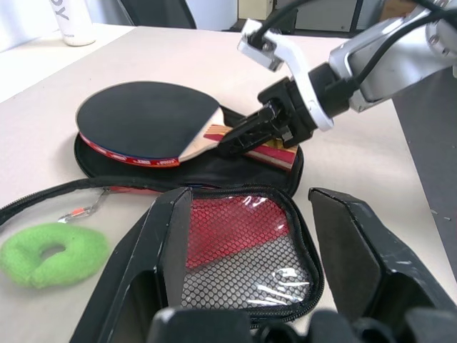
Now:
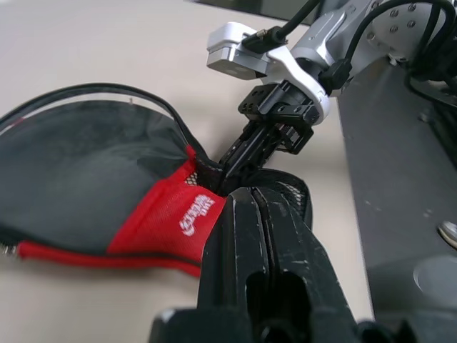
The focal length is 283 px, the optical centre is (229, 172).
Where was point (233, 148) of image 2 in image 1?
moved
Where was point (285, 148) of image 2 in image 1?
moved
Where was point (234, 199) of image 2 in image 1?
on the gripper
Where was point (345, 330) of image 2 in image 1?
on the gripper
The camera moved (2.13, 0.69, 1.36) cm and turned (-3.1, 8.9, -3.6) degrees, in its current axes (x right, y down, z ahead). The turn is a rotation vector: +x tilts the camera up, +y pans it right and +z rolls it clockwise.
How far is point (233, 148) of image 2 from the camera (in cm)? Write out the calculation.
Same point in image 1: it moved, so can't triangulate
Estimated depth ≈ 24.6 cm
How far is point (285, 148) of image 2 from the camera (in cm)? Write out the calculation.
Same point in image 1: it moved, so can't triangulate
Estimated depth ≈ 24.1 cm
